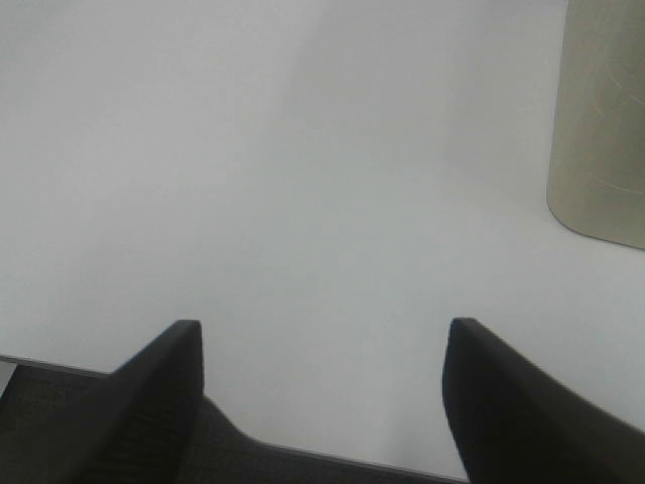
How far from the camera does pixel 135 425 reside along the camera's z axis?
0.264ft

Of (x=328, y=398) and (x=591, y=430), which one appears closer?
(x=591, y=430)

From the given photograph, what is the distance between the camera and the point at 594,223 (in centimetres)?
36.5

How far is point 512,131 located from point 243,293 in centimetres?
26.7

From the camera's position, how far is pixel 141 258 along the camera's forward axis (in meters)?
0.38

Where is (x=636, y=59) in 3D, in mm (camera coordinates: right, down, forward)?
(162, -85, 263)

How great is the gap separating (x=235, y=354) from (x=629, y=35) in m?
0.29

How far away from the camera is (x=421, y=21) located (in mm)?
518

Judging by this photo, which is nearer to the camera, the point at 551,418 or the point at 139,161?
the point at 551,418

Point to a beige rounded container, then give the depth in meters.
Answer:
(604, 121), 0.304 meters

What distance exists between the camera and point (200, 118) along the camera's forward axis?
17.79 inches

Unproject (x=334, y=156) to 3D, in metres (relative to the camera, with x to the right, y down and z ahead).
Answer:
(0.010, -0.058, 0.427)

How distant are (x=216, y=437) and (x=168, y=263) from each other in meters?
0.13

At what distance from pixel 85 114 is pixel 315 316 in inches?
11.22

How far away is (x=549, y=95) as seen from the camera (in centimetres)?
45.8

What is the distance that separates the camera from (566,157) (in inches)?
14.12

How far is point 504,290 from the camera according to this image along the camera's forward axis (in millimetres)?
360

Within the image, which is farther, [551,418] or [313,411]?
[313,411]
